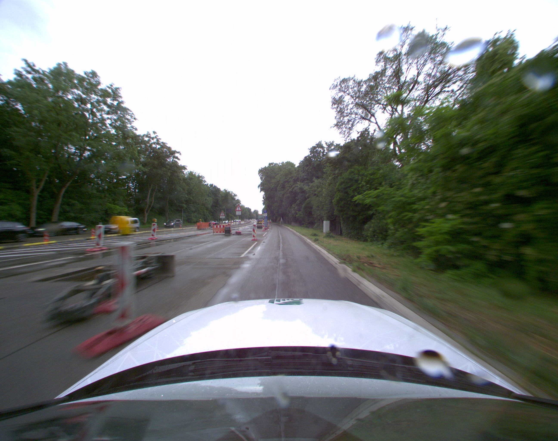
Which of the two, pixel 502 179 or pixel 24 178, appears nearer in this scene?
pixel 502 179

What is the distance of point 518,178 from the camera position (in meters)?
4.33

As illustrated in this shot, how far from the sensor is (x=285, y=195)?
196ft

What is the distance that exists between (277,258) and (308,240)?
6135 mm

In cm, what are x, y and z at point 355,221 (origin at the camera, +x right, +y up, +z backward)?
(536, -15, -1536)

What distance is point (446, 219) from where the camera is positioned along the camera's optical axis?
558 cm

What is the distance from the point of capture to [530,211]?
4027 millimetres

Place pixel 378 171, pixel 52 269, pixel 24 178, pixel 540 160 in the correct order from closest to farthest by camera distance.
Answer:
pixel 540 160, pixel 52 269, pixel 378 171, pixel 24 178

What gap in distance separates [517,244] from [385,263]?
9.45 ft

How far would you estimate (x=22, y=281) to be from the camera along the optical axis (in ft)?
17.3

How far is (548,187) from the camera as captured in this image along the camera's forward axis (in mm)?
4120

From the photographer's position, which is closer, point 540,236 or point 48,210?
point 540,236

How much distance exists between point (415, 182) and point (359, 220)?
5.91 meters

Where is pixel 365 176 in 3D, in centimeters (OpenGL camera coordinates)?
(551, 286, -1400)

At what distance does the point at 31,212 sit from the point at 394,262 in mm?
31208

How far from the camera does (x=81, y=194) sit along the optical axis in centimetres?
2551

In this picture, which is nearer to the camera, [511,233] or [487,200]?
[511,233]

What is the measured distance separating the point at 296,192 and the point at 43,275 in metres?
45.3

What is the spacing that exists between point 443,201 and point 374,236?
6.67m

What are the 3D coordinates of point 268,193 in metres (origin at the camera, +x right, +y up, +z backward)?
(-5.53, 9.86, -79.33)

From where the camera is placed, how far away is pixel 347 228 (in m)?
16.3

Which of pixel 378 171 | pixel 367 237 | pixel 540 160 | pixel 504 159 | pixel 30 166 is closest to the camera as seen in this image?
pixel 540 160

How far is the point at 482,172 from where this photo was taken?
5.19 m
